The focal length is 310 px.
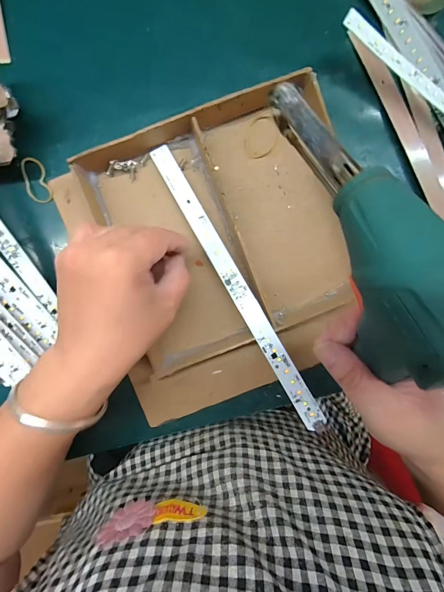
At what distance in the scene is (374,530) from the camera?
7.74 inches

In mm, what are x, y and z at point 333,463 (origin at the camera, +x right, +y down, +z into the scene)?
(92, 139, 254)

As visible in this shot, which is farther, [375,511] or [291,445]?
[291,445]

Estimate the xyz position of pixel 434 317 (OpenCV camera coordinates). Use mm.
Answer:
(72, 7, 104)

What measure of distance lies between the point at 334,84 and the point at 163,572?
0.399 meters

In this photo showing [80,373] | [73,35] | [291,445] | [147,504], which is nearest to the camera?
[80,373]

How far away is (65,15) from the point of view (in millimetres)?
292

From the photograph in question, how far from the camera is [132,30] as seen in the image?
12.21 inches

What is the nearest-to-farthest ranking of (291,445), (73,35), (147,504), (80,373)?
(80,373) < (147,504) < (291,445) < (73,35)

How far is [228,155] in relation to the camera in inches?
11.64

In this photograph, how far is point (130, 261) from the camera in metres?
0.182

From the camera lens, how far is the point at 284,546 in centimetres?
18.9

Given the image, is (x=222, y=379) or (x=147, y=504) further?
(x=222, y=379)

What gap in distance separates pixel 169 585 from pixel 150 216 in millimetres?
264

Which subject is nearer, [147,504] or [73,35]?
[147,504]

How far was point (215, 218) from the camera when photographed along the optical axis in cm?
29.6

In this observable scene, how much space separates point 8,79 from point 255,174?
0.794 feet

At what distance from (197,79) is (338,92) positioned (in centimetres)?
14.4

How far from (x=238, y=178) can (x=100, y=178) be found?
13.1cm

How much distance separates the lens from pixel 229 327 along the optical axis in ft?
1.006

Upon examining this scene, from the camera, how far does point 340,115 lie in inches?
11.55

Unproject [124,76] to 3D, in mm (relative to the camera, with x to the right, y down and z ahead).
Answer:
(-98, -221, 309)

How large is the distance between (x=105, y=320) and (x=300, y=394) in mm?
169
